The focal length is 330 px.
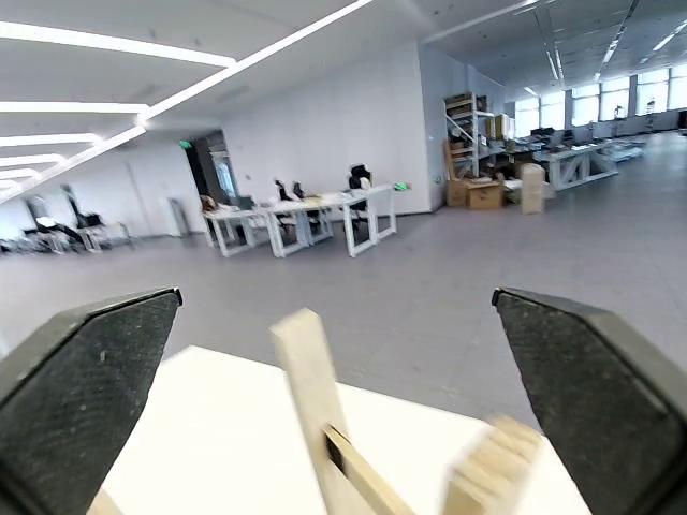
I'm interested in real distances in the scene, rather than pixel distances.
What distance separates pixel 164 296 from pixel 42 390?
44 millimetres

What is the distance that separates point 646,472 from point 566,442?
18mm

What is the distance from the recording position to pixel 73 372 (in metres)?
0.06

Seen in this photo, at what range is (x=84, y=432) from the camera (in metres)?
0.07

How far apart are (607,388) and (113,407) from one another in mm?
105

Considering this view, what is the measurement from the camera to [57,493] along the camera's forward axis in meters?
0.07

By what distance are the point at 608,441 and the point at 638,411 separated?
0.01m

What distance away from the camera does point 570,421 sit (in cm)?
7.2

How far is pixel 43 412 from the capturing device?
0.201 feet

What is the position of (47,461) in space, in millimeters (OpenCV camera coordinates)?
(-58, 37, 64)

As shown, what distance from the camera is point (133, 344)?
0.08 m

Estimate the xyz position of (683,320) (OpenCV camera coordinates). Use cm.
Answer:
(171.9, 20.9, 160.8)

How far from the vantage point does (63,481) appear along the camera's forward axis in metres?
0.07

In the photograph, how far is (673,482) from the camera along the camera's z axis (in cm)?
5.5

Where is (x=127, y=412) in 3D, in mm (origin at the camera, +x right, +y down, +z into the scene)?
(-54, 34, 84)

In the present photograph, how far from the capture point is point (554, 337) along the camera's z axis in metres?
0.07

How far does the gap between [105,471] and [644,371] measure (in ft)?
0.36
